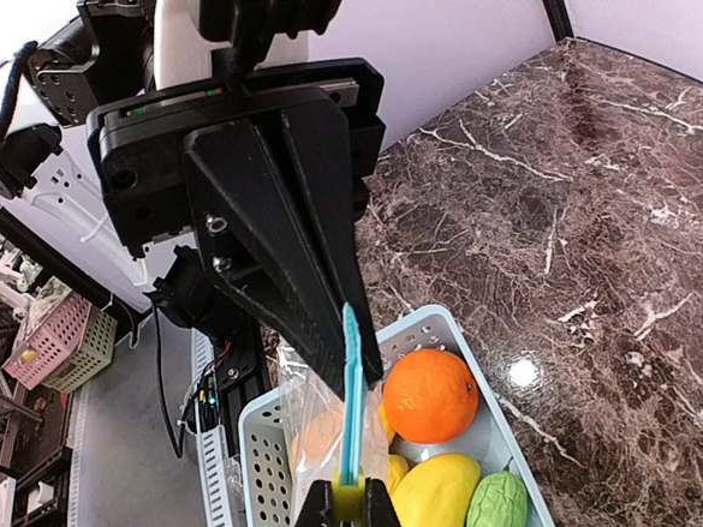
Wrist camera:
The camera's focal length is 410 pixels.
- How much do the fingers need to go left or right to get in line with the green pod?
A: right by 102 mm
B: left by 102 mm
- A
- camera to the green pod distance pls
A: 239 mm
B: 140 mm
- A
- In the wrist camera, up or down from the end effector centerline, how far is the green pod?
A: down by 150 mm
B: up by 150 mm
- A
